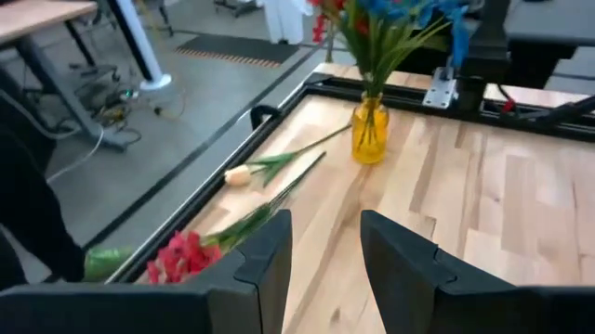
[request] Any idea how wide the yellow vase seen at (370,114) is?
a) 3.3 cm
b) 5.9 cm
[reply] b) 5.9 cm
